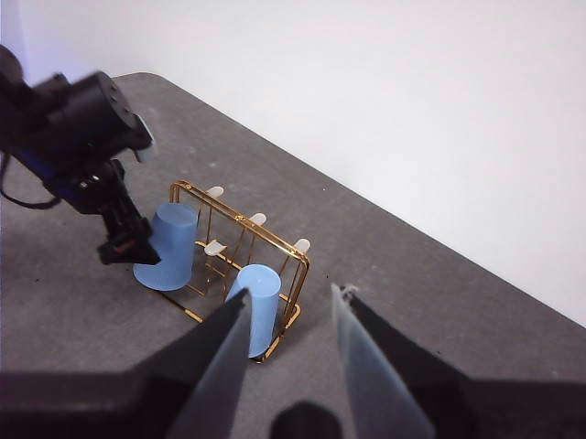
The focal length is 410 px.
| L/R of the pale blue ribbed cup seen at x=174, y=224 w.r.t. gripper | Left. |
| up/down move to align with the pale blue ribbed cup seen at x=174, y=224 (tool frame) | 12 cm down. |
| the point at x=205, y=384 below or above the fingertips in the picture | Below. |
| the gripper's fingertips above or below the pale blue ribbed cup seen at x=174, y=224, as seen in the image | Below. |
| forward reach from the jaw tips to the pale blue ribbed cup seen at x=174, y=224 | 36 cm. |
